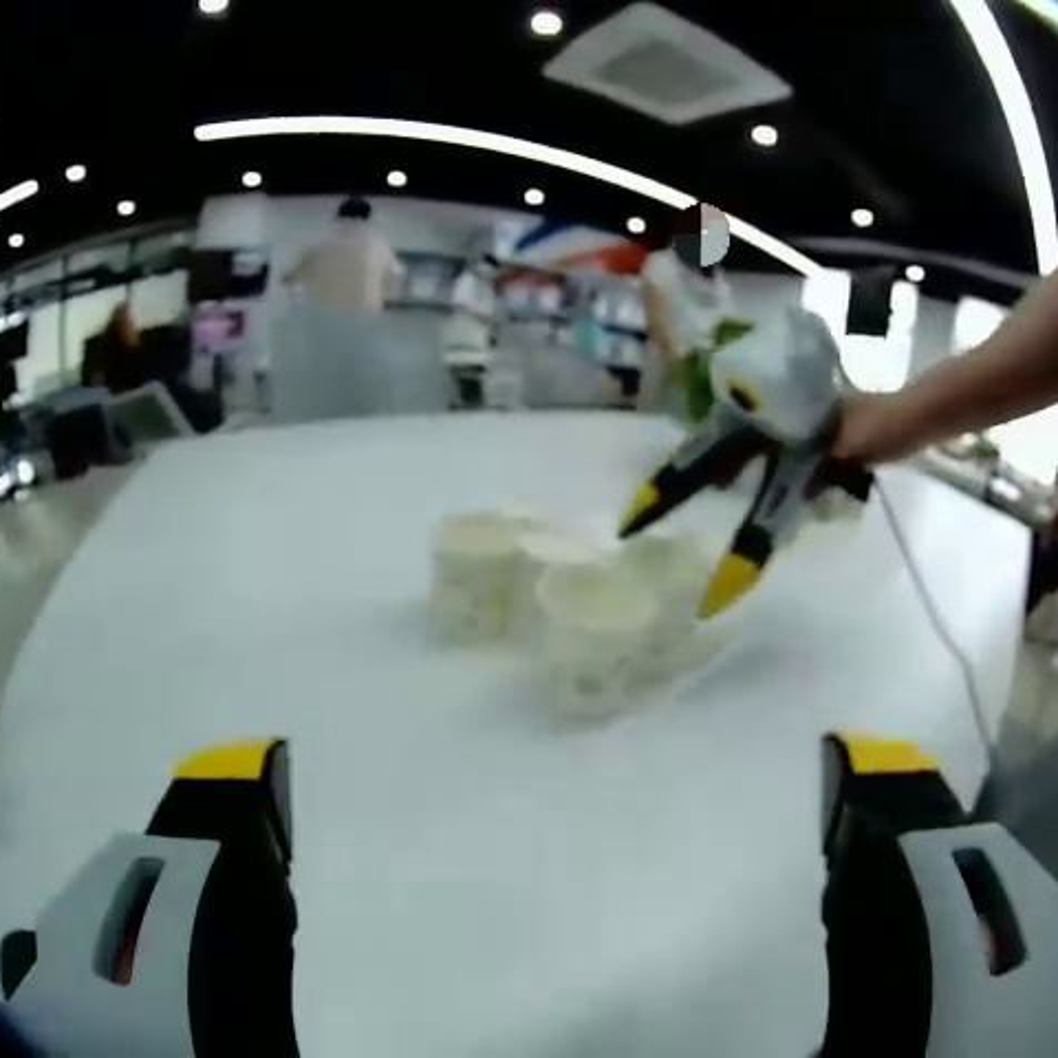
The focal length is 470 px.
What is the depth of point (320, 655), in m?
0.313
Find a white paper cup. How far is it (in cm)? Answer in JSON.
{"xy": [596, 607], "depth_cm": 28.2}
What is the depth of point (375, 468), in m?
0.700
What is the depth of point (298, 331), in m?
0.905
